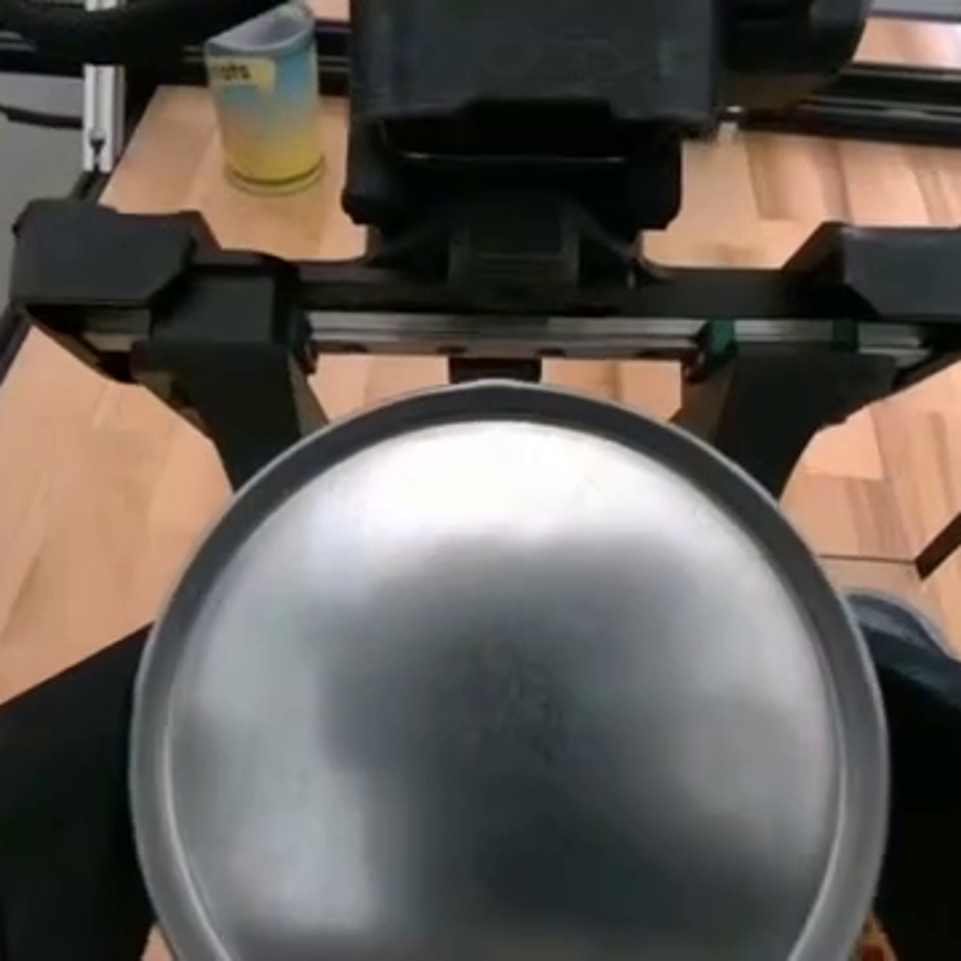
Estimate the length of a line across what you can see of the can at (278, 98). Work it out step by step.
Real size ≈ 6.3 cm
Edges: (214, 103), (318, 96)
Size in pixels = √((318 - 214)² + (103 - 96)²) = 104 px
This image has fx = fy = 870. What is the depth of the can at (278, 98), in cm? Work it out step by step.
Distance from the camera = focal length × real size / size in pixels = 870 × 6.3 / 104 = 52.7 cm
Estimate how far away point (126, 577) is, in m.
0.396
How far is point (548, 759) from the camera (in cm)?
7.8
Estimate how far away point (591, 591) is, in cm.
8.2
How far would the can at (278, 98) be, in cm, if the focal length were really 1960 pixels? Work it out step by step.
Distance from the camera = focal length × real size / size in pixels = 1960 × 6.3 / 104 = 118.7 cm
